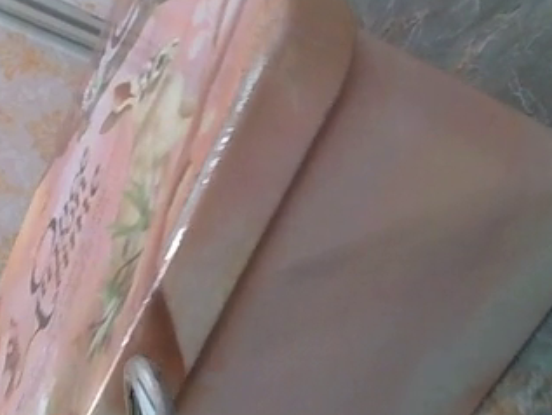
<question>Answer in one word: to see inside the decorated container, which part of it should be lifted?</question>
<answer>Lid</answer>
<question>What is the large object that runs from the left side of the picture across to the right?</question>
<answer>It is a pinkish box-shaped container with a decorated lid.</answer>
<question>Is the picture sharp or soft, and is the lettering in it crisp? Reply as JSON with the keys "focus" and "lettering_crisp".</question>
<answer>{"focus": "soft", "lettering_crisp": false}</answer>
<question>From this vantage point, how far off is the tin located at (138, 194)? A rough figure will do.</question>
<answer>143 millimeters</answer>
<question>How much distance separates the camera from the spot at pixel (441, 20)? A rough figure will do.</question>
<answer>224 millimeters</answer>
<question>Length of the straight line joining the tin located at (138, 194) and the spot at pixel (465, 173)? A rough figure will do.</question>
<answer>65 millimeters</answer>
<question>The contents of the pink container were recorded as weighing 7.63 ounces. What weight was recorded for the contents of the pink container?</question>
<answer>7.63 ounces</answer>
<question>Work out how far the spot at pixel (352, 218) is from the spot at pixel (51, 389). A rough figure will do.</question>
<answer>85 millimeters</answer>
